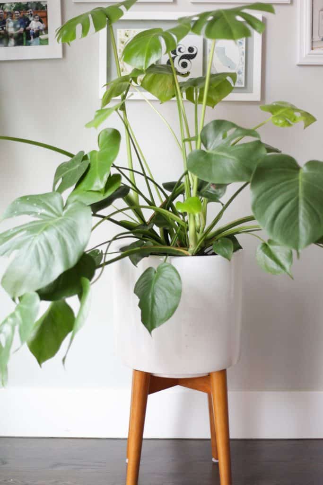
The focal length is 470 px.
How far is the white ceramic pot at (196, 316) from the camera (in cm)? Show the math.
Endpoints: (113, 312), (241, 312)
True size ≈ 28.3 cm
Size in the image = 241 − 113 = 128 px
Distance = focal length × true size / size in the image = 470 × 28.3 / 128 = 103.9 cm
